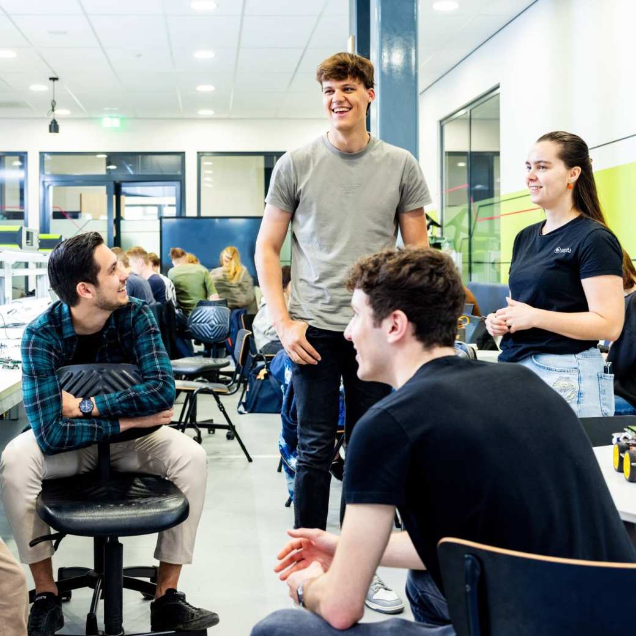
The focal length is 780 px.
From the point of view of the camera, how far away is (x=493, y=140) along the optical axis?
8.09m

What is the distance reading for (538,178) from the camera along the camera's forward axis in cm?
233

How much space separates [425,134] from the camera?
10430mm

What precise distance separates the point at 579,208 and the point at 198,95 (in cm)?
863

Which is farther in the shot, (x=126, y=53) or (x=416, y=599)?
(x=126, y=53)

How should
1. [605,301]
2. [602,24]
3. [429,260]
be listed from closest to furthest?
[429,260]
[605,301]
[602,24]

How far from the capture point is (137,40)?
305 inches

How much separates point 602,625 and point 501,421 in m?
0.30

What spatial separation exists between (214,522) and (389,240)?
67.0 inches

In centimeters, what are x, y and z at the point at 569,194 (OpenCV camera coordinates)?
(75, -37, 233)

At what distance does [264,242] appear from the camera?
8.17ft

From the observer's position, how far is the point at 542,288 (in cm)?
230

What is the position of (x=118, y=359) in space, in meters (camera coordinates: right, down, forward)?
(-0.62, 0.13, 2.44)

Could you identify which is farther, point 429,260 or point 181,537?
point 181,537

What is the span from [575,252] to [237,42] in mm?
6373

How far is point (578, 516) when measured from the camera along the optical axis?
1083mm

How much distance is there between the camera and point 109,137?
39.1 feet

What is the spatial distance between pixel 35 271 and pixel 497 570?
5.06 meters

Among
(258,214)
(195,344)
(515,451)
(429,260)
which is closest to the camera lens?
(515,451)

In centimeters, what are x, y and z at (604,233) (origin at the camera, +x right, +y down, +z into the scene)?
(82, -24, 223)

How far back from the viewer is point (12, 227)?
6758 mm

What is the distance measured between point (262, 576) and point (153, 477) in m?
0.78

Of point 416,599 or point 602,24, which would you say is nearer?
point 416,599
